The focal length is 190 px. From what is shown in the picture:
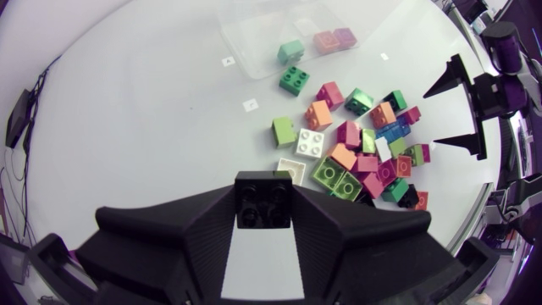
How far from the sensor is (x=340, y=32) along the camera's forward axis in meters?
0.23

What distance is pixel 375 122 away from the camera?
25.4 centimetres

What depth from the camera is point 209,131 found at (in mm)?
251

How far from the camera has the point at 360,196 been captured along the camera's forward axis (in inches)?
8.54

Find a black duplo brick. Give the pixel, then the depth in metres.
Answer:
(263, 199), 0.100 metres

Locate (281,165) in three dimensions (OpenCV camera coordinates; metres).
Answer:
(0.023, 0.034, 0.237)

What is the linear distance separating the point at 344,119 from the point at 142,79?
33.1cm

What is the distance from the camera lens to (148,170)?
0.23 m

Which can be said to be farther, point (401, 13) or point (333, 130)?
point (401, 13)

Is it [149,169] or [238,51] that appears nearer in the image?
[149,169]

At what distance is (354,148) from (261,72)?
16.8 cm

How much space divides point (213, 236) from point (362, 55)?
35.9 centimetres

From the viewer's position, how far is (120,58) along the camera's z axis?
0.28 metres

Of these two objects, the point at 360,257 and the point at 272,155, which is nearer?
the point at 360,257

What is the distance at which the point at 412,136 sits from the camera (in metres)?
0.26

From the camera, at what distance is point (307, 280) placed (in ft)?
0.21

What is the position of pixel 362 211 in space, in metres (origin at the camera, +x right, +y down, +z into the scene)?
(0.033, 0.025, 0.055)

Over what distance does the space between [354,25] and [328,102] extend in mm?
121
